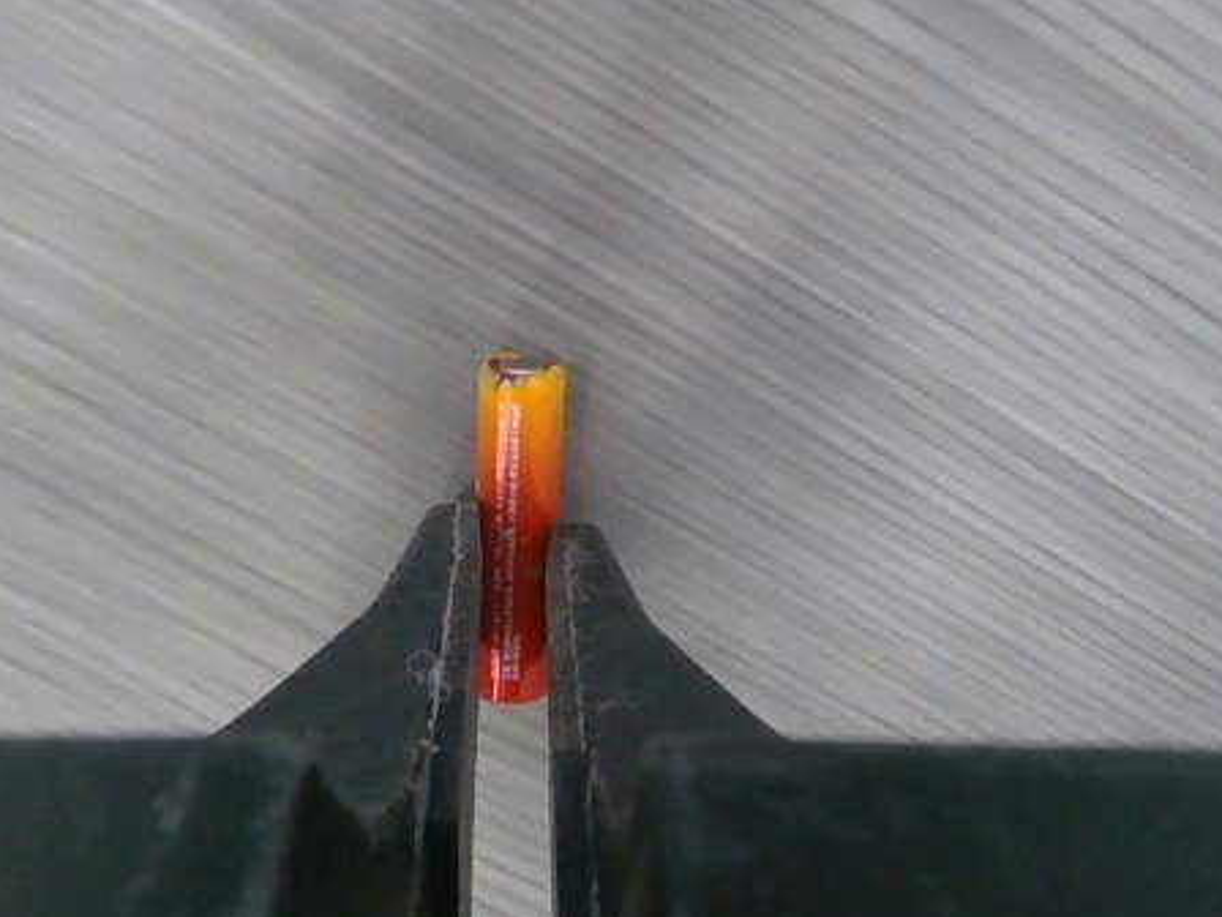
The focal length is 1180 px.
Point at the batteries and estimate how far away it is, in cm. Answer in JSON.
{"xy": [516, 473], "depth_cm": 14.0}
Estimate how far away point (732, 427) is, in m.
0.15
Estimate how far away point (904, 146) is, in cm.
13.8
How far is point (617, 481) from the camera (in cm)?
15.0
